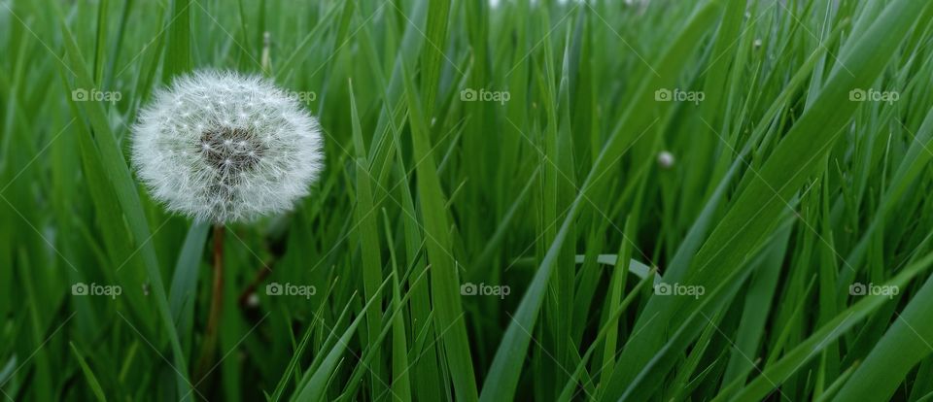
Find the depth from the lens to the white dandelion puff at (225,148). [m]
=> approx. 0.195 m
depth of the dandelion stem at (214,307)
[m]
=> approx. 0.201 m
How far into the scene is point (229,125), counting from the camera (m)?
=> approx. 0.196 m
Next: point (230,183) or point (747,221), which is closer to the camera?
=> point (747,221)
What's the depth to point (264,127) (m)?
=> approx. 0.200 m
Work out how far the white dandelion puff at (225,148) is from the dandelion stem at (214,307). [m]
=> approx. 0.039 m
